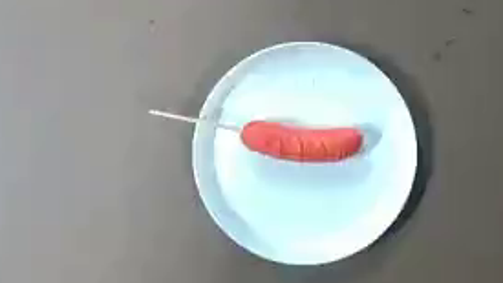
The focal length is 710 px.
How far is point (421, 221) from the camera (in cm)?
60.4
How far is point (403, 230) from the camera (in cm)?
60.6
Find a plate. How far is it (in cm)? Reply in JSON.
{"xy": [291, 212], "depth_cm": 60.5}
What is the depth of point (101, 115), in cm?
60.3
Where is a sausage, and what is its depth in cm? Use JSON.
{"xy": [271, 139], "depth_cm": 56.8}
